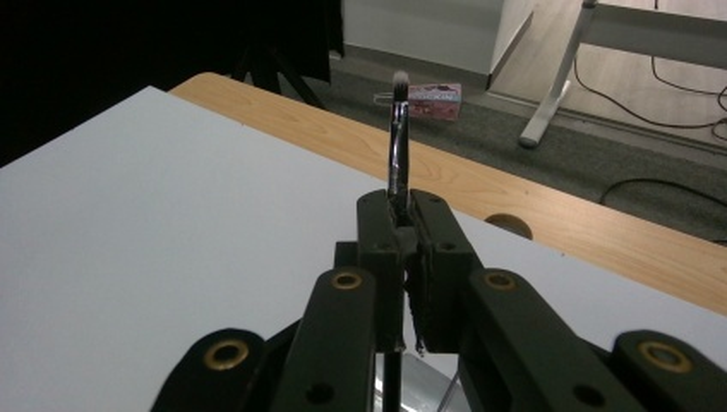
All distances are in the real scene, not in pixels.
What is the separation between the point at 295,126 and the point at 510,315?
19.10 inches

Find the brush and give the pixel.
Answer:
[398, 139]

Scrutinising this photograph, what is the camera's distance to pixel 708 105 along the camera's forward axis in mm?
1542

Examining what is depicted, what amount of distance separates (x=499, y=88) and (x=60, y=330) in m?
1.749

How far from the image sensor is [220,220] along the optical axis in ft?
1.242

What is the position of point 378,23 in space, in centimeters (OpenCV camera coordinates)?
(7.3, -87.0, 177.5)

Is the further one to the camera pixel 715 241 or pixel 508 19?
pixel 508 19

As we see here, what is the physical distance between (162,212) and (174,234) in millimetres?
38

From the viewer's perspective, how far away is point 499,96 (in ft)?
5.390

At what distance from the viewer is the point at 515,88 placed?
1.686m

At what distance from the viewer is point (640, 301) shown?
0.301m

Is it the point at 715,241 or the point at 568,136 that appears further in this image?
the point at 568,136

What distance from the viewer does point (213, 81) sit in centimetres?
60.9

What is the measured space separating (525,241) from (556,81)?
1.434m

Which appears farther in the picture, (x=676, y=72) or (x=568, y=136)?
(x=676, y=72)

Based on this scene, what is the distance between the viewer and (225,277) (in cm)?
33.3

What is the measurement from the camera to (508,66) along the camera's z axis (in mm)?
1815

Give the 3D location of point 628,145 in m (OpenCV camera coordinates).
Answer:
(1.006, -0.229, 1.401)
